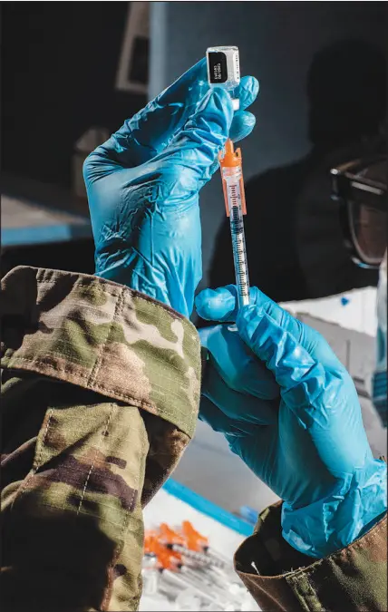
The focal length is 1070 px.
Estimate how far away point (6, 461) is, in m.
0.510
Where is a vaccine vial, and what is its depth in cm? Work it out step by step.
Position in the image: (224, 70)
Edge pixels: (218, 47), (236, 110)
Apparent size = √((236 − 218)² + (110 − 47)²) = 66 px
True size ≈ 3.4 cm
Depth = focal length × true size ÷ apparent size = 1070 × 3.4 ÷ 66 = 55.1 cm
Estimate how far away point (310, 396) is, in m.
0.567
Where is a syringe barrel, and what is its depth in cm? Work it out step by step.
Position in the image: (237, 231)
Edge pixels: (230, 168), (245, 304)
Apparent size = √((245 − 230)² + (304 − 168)²) = 137 px
True size ≈ 7.6 cm
Depth = focal length × true size ÷ apparent size = 1070 × 7.6 ÷ 137 = 59.4 cm
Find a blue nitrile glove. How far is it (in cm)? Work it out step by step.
Position in the image: (161, 187)
Edge pixels: (127, 285), (205, 62)
Apparent size = √((205 − 127)² + (285 − 62)²) = 236 px
True size ≈ 12.7 cm
Depth = focal length × true size ÷ apparent size = 1070 × 12.7 ÷ 236 = 57.6 cm
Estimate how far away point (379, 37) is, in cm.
79.6
